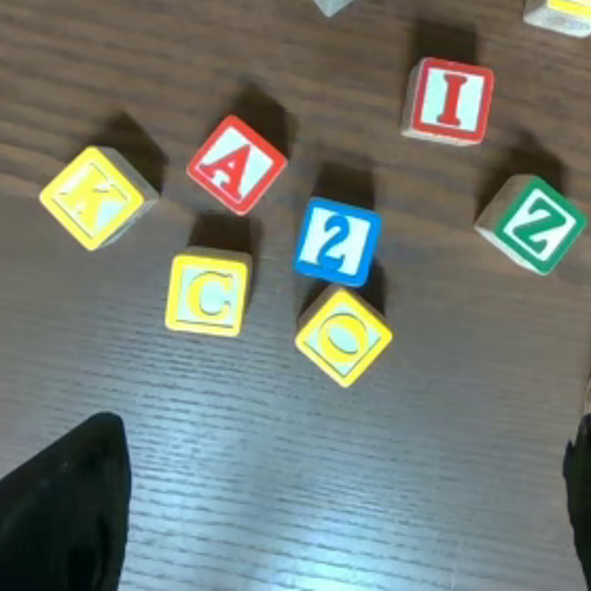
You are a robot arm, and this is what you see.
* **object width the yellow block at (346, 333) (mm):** 32
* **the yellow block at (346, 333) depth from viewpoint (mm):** 276
